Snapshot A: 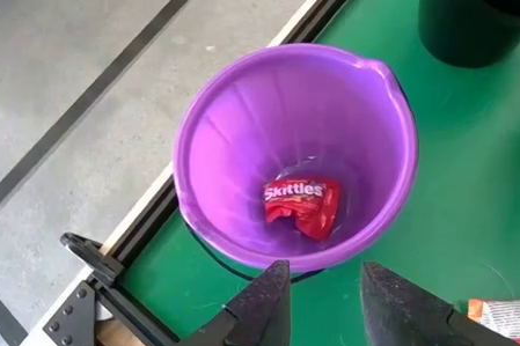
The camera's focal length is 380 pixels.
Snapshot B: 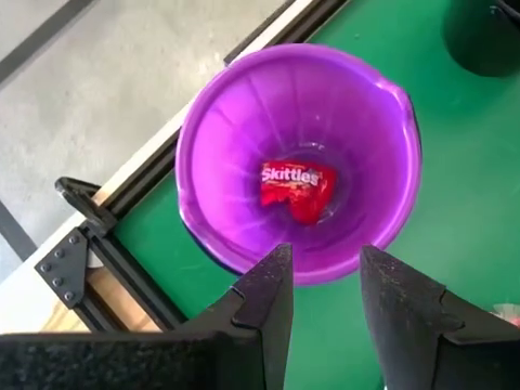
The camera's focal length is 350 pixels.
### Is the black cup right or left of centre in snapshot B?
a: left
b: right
b

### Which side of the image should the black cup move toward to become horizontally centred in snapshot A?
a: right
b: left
b

